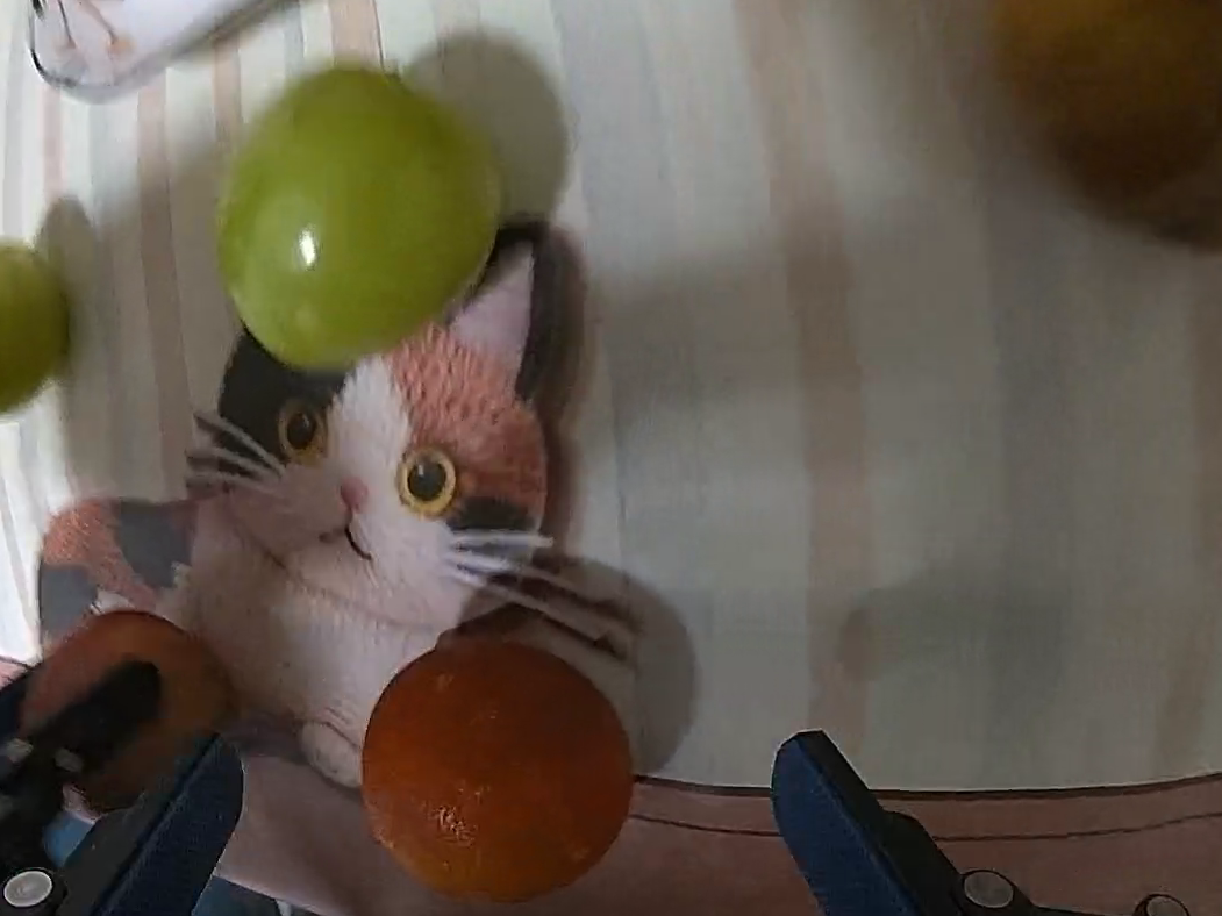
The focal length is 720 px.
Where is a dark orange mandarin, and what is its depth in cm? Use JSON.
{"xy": [497, 770], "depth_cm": 12.3}
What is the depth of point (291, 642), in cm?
20.2
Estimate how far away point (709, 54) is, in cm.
11.6
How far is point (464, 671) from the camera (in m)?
0.137
